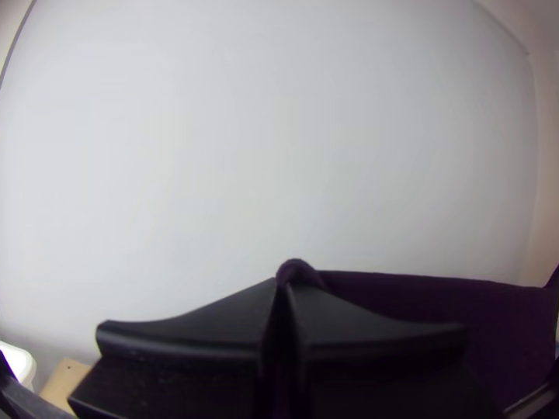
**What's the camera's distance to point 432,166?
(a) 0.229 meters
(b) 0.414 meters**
(b) 0.414 meters

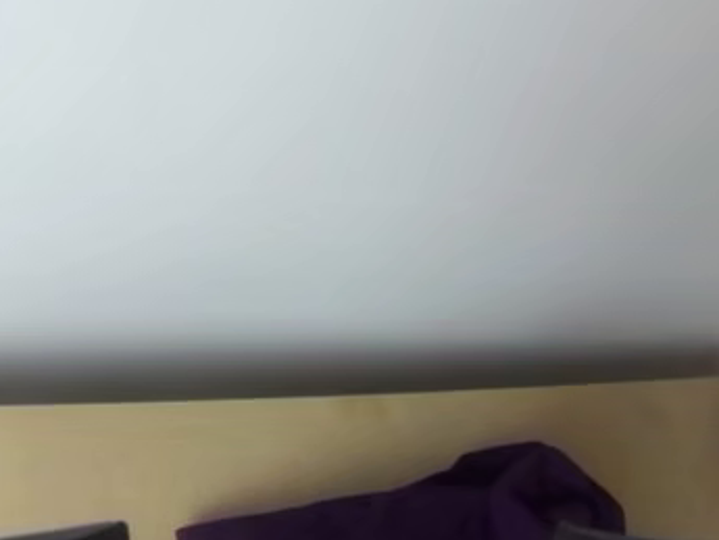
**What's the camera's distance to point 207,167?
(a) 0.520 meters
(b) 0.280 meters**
(a) 0.520 meters

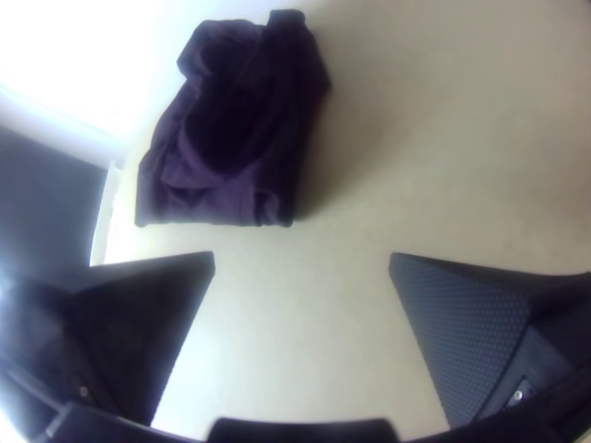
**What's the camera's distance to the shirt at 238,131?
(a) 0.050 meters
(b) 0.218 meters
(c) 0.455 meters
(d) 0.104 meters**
(b) 0.218 meters

